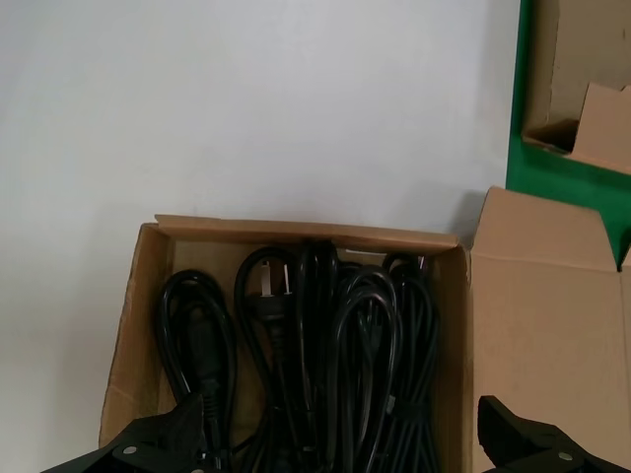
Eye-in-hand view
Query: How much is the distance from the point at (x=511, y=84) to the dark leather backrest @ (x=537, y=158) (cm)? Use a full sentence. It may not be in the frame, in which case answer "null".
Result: null
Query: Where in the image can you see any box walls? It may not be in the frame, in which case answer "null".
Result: (x=133, y=326)
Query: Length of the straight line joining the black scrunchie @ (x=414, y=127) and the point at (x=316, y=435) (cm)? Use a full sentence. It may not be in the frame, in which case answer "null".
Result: null
